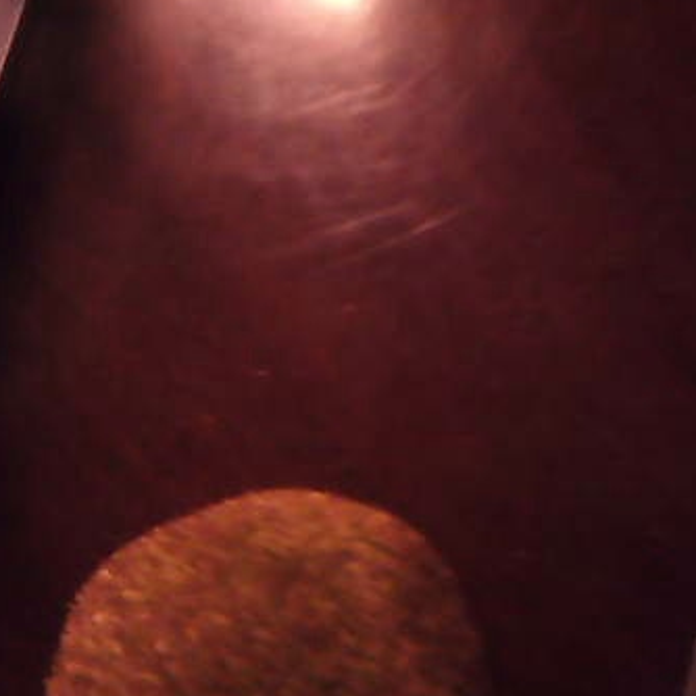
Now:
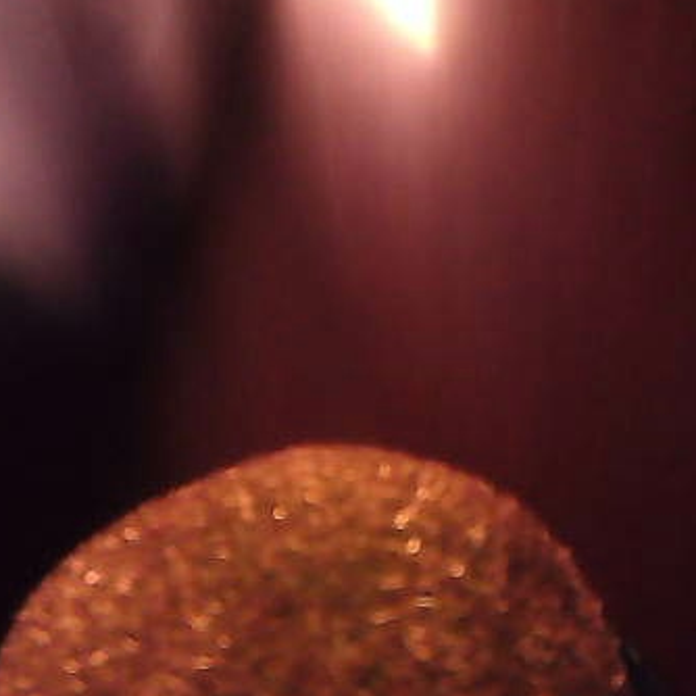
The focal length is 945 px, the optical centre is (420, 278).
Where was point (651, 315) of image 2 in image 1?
[502, 248]
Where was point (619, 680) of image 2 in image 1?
on the gripper
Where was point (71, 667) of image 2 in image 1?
on the gripper
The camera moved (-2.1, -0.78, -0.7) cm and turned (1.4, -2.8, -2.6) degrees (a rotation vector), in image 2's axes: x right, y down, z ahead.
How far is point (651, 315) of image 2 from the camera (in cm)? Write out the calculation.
Match in image 1: (502, 248)
Lens distortion: small
Corrected for the turn = (502, 248) rotated by (-1.4, 2.8, 2.6) degrees = (549, 276)
Parallax in x = 549 − 651 = -102 px
Pixels from centre = 549 − 420 = 129 px
Depth = (focal length × move right − pixels from centre × move ahead) / parallax = (945 × (-2.1) − 129 × (-0.7)) / (-102) = (-1984.5 − (-90.3)) / (-102) = -1894.2 / (-102) = 18.6 cm
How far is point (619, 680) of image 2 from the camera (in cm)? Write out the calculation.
Match in image 1: it moves with the camera, so can't triangulate
Depth by eye ≈ 8.1 cm
